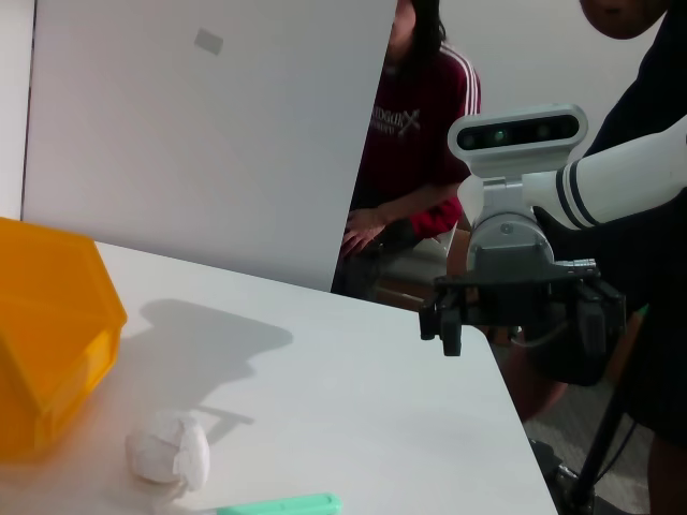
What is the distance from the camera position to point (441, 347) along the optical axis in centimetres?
73.5

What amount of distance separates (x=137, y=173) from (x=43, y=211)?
132 mm

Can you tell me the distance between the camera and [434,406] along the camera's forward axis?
0.610m

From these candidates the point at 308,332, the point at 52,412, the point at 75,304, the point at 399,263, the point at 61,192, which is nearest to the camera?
the point at 52,412

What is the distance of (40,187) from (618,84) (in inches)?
82.53

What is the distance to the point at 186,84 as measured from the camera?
0.762 m

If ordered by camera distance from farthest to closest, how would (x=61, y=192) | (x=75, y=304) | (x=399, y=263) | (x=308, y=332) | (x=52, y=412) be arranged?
(x=399, y=263) > (x=61, y=192) > (x=308, y=332) > (x=75, y=304) > (x=52, y=412)

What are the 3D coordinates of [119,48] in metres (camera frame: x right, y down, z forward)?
(-0.247, -0.242, 0.751)

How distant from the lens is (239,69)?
75.4 centimetres

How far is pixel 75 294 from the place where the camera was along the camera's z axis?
49.9 centimetres

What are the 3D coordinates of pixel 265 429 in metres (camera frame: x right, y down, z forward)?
(-0.056, 0.134, 0.519)

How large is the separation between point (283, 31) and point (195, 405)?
43.2 centimetres

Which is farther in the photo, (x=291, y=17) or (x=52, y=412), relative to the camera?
(x=291, y=17)

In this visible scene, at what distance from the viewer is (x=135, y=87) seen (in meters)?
0.766

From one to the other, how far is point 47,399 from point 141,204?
0.451m

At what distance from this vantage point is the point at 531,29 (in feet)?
7.461

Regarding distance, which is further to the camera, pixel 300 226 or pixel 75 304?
pixel 300 226

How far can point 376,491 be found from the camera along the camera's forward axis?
1.570 ft

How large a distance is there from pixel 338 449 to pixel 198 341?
0.613 ft

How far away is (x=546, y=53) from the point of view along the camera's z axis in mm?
2299

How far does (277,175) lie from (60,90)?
268mm

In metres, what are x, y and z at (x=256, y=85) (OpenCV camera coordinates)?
(-0.093, -0.204, 0.760)

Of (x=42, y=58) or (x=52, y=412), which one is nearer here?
(x=52, y=412)
